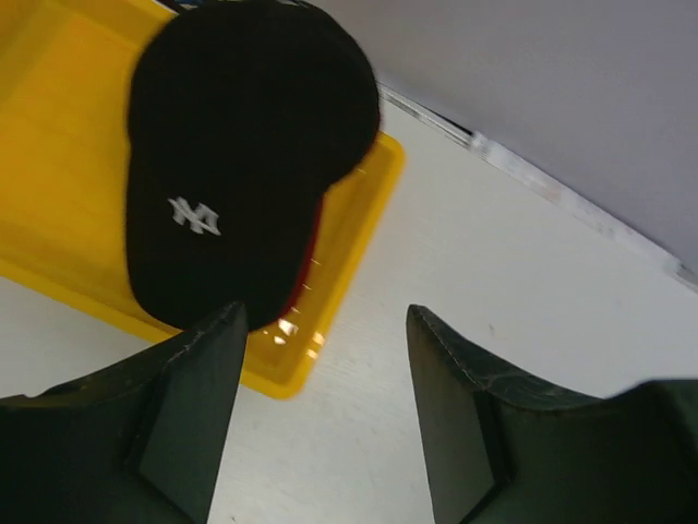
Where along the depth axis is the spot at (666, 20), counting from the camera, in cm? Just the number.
29.8
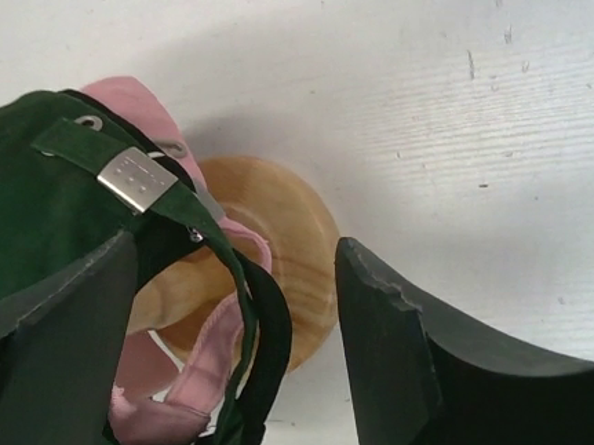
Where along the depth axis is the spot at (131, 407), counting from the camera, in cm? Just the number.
17.2
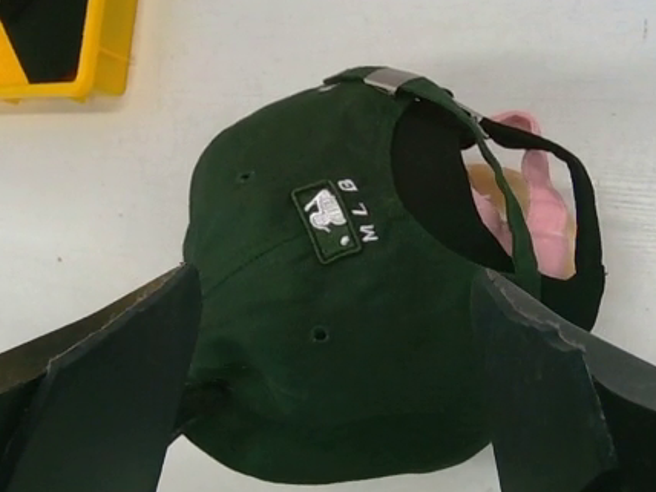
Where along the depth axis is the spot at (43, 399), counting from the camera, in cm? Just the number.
8.0
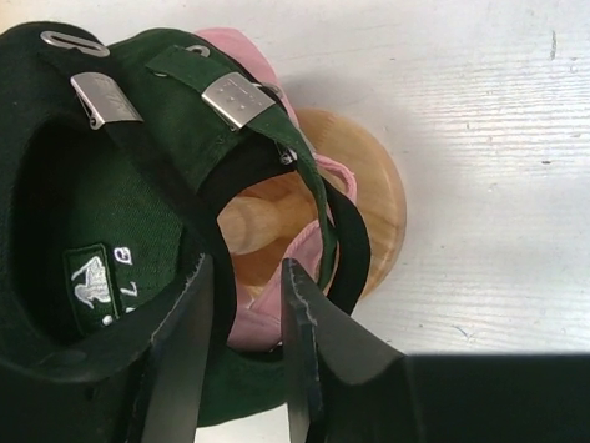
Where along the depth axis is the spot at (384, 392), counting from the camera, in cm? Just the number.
3.7
